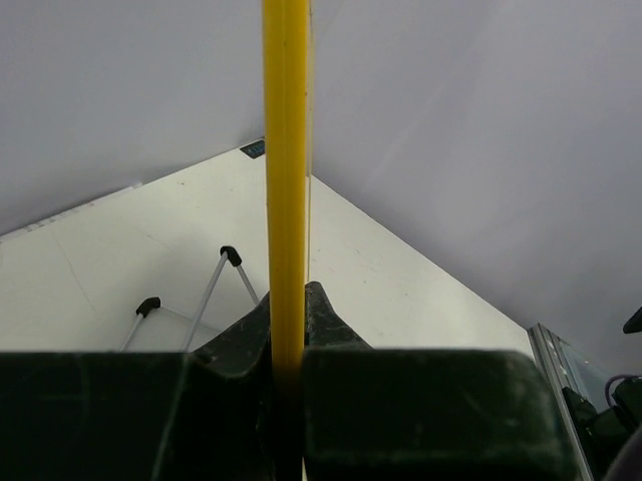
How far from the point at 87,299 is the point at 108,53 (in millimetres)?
210

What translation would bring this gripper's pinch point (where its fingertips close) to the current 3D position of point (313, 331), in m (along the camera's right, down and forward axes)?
(0.005, 0.004, -0.056)

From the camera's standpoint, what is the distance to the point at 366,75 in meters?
0.776

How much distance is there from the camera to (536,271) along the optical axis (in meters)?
0.838

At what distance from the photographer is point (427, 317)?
25.70 inches

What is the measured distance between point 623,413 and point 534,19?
66.0 cm

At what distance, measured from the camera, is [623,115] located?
683 millimetres

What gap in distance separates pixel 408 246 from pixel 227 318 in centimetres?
51.9

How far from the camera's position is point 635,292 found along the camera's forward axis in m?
0.801

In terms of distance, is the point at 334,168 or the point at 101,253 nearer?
the point at 101,253

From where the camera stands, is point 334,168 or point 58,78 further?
point 334,168

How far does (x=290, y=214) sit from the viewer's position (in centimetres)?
6.7

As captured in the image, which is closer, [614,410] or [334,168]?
[614,410]

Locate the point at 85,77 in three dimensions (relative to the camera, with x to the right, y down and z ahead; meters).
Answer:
(-0.186, -0.136, 0.318)

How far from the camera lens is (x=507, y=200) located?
2.618 feet

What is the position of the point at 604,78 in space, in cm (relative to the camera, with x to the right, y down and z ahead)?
(50.1, -28.5, 67.0)

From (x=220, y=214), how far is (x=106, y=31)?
10.85 inches

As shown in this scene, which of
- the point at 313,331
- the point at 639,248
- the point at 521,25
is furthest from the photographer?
the point at 639,248

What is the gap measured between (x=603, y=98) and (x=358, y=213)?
0.476 m

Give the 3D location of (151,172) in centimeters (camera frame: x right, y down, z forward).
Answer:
(-21.7, -9.6, 52.8)

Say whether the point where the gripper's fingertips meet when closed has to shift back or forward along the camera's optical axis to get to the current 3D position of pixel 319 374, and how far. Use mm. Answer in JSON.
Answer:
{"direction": "back", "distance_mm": 114}

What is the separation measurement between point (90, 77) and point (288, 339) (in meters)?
0.343

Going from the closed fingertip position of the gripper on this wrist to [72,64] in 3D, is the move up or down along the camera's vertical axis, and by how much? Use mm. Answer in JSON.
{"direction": "up", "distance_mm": 155}

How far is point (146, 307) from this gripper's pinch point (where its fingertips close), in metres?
0.267

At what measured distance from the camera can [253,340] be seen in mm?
88

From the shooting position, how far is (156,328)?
1.186 ft

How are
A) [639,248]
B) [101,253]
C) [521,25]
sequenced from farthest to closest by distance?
[639,248]
[521,25]
[101,253]
